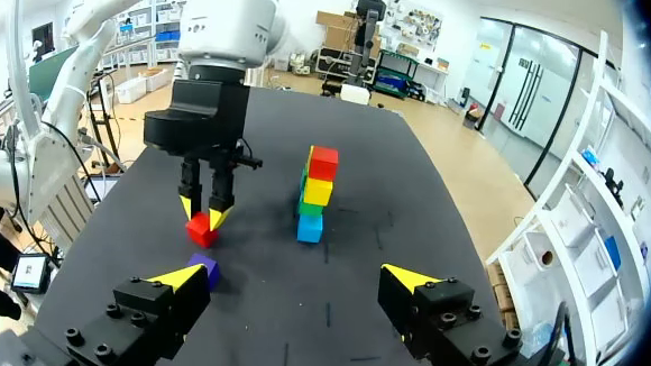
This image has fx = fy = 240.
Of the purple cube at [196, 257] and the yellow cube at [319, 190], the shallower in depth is the purple cube.
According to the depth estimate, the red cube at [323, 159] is 27.3 cm from the camera.
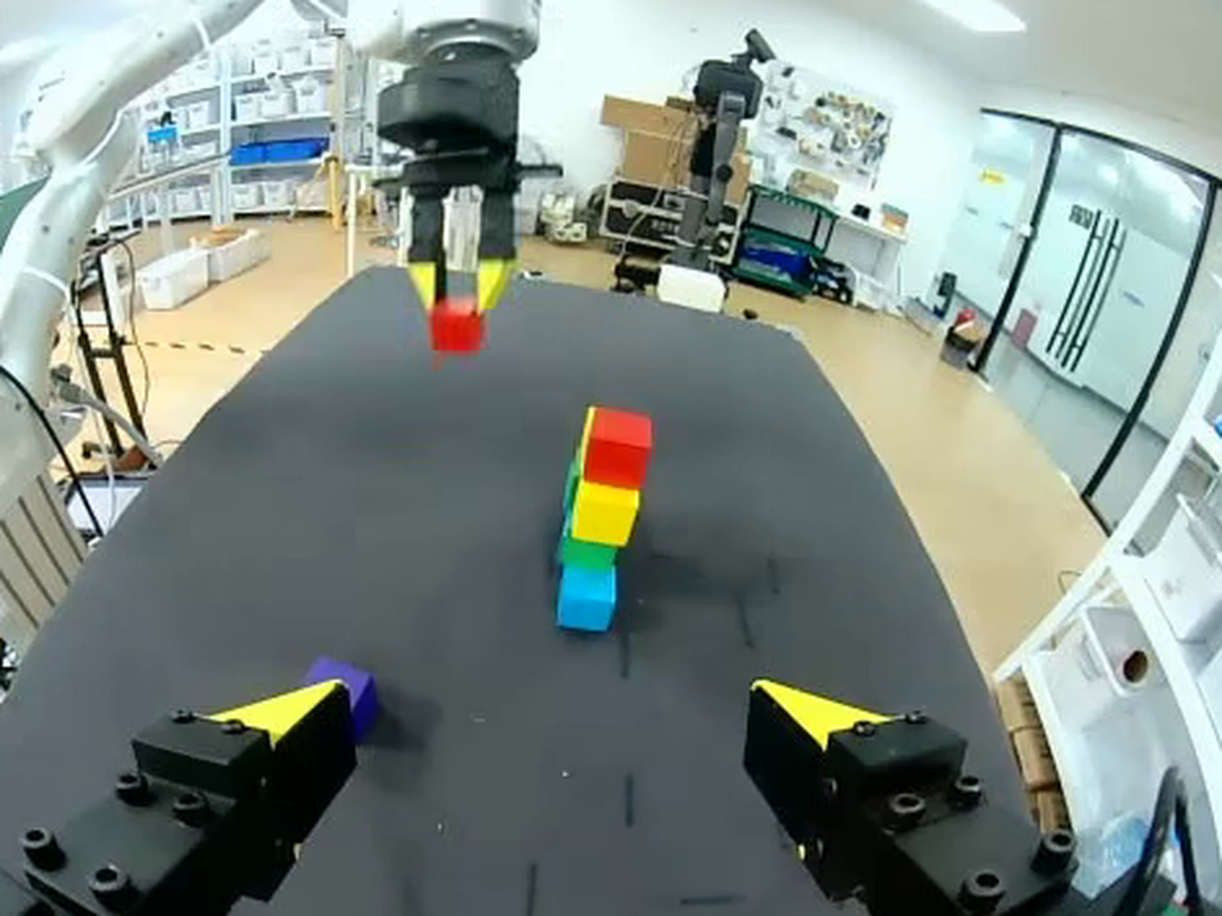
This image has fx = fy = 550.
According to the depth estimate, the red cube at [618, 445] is 27.3 cm from the camera.
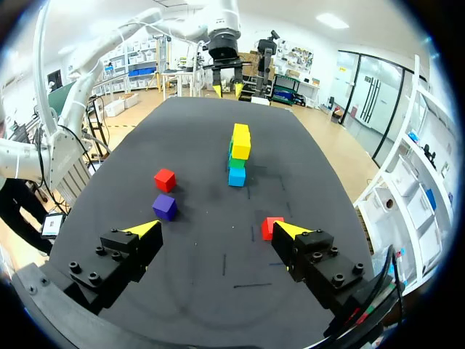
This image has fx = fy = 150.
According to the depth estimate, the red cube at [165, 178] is 27.3 cm from the camera.
